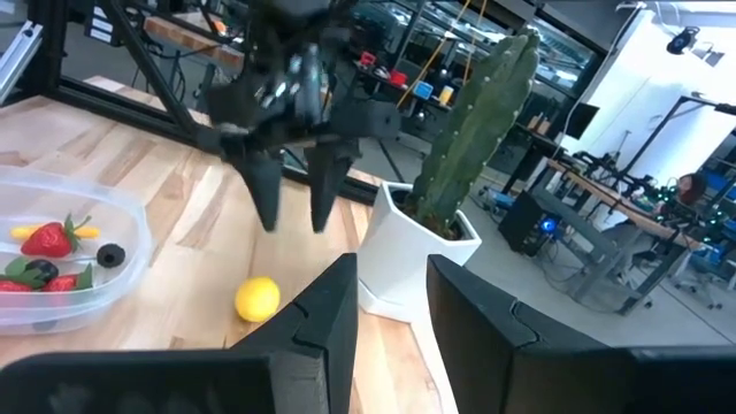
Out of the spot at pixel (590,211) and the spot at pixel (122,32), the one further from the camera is the spot at pixel (590,211).
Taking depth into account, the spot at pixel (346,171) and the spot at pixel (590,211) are 149.8 in apart.
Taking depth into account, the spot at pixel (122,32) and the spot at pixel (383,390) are 25.0 in apart.
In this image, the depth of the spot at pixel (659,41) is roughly 170.4 in.
